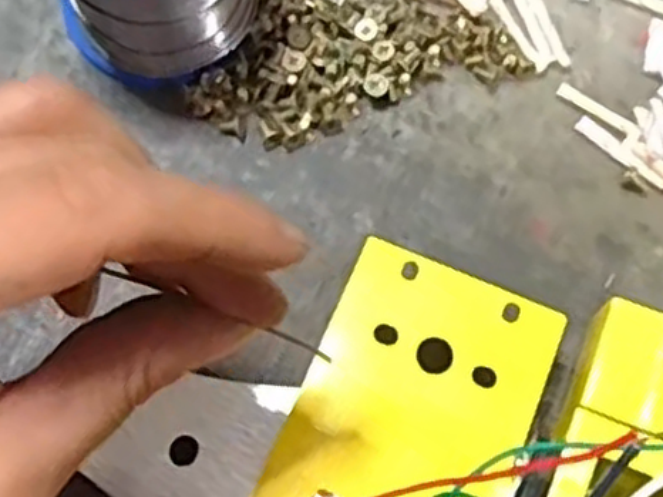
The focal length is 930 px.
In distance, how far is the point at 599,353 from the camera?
0.243m

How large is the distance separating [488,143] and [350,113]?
0.152ft

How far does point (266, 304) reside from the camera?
18.4 cm

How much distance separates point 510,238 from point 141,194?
16.8cm

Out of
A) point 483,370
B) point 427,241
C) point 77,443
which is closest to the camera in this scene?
point 77,443

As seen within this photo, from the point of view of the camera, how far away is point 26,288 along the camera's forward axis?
0.475 feet

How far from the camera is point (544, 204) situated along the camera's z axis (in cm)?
29.6

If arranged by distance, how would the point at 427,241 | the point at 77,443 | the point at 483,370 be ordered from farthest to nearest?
the point at 427,241 → the point at 483,370 → the point at 77,443

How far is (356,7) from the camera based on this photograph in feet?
0.997

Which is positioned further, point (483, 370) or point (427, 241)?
point (427, 241)

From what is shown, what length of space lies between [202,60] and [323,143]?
0.157 ft

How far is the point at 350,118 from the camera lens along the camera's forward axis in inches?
11.76

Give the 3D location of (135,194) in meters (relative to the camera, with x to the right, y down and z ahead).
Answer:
(-0.032, -0.009, 0.149)

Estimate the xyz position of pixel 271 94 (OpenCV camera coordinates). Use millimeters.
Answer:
(-19, -50, 296)

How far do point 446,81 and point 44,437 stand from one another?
0.186 metres

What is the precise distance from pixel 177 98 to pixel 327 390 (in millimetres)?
110

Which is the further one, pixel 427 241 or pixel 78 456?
pixel 427 241

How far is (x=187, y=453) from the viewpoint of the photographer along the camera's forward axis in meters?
0.255

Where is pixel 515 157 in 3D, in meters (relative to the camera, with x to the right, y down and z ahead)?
(0.060, -0.030, 0.300)

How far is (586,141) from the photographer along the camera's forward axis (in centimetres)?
30.0

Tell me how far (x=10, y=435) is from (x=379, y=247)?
12.7 centimetres

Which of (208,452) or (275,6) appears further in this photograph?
(275,6)

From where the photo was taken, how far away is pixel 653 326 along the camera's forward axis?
242 mm
